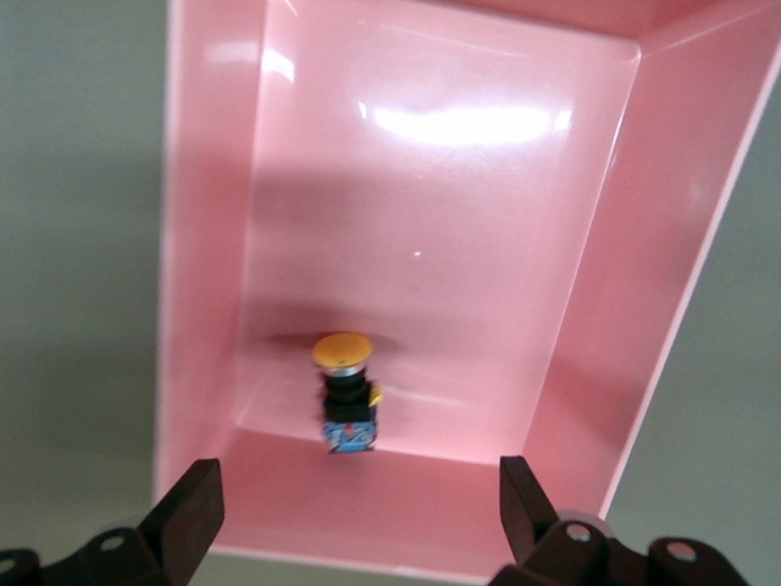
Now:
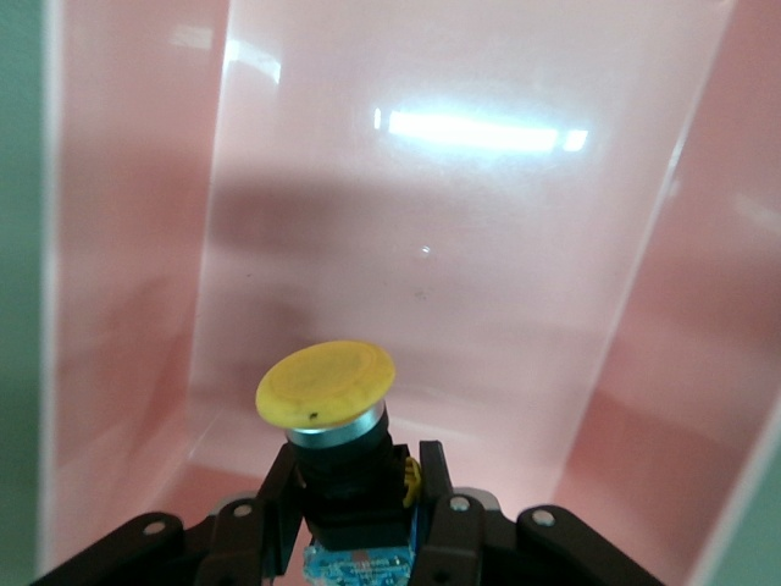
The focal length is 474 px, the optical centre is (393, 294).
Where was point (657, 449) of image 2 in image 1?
[591, 397]
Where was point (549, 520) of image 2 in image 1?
on the gripper
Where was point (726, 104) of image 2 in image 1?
[632, 143]
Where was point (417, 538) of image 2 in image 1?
moved
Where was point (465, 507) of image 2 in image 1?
on the gripper
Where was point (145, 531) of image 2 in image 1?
on the gripper
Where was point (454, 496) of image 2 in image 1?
on the gripper
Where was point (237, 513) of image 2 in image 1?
on the gripper
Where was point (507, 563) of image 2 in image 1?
on the gripper
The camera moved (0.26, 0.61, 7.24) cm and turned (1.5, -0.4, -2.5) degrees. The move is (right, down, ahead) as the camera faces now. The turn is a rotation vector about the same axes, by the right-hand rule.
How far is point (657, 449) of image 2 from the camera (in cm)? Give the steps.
Same point in image 1: (591, 397)
Lens distortion: small
Corrected for the turn = (591, 397) rotated by (-1.5, 0.4, 2.5) degrees = (591, 419)
Shift in x = 591 − 657 = -66 px
Pixels from centre = 591 − 393 = 198 px
Depth = (focal length × move right − pixels from centre × move ahead) ÷ shift = (474 × 0.26 − 198 × 7.24) ÷ (-66) = (123.24 − 1433.52) ÷ (-66) = -1310.28 ÷ (-66) = 19.9 cm
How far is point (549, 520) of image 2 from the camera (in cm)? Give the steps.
Same point in image 1: it moves with the camera, so can't triangulate
Depth ≈ 10.6 cm
